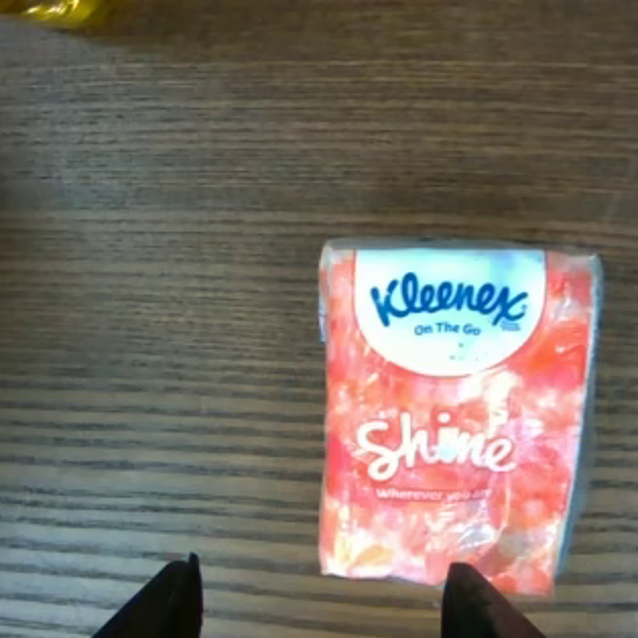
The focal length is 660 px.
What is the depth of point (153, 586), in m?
0.082
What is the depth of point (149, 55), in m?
0.153
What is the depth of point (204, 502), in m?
0.177
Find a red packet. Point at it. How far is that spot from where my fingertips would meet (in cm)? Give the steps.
Where the fingertips would meet: pixel (319, 594), depth ≈ 9.5 cm
Red packet: pixel (460, 320), depth ≈ 12.9 cm
Ahead = object depth − fingertip depth = 12.9 − 9.5 = 3.4 cm
Right of the fingertips ≈ 2.7 cm
Down from the fingertips ≈ -4.1 cm
Distance = √(ahead² + right² + down²) = √(3.4² + 2.7² + (-4.1)²) = 6.0 cm
